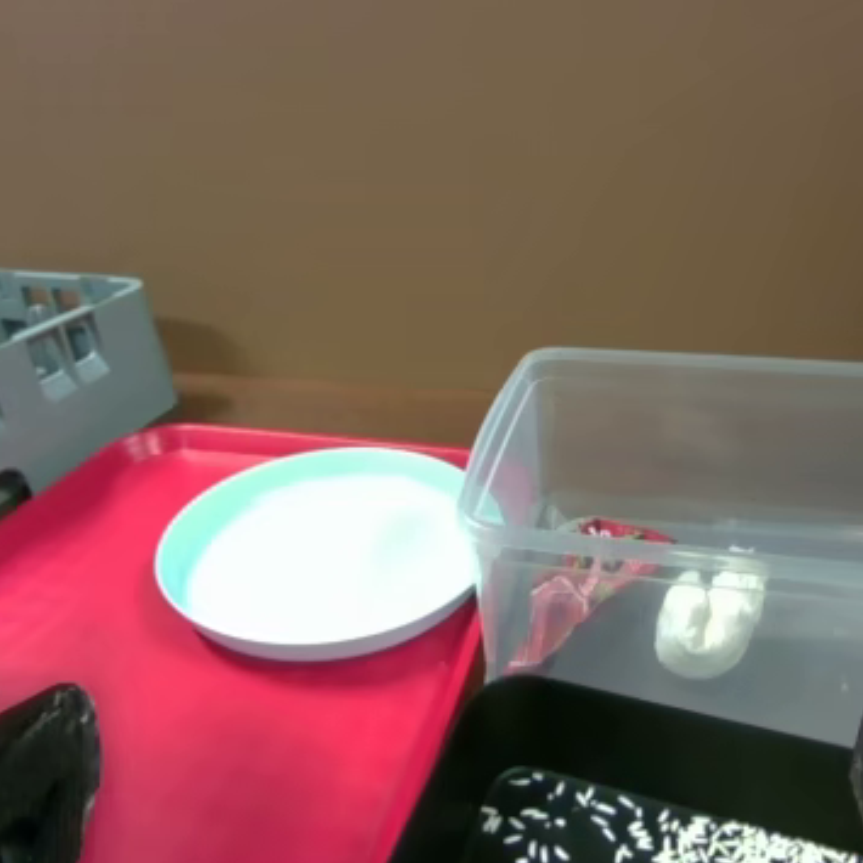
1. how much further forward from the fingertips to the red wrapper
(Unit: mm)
The forward offset of the red wrapper from the gripper's fingertips along the gripper's pointing direction is 162 millimetres.
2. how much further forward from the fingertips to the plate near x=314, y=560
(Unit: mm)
The forward offset of the plate near x=314, y=560 from the gripper's fingertips along the gripper's pointing direction is 296 millimetres.
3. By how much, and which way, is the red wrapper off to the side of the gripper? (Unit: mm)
The lateral shift required before the jaws line up with the red wrapper is 39 millimetres to the right.
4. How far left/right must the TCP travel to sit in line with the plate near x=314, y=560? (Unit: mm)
The lateral move that lines the hand up with the plate near x=314, y=560 is 91 millimetres to the left.
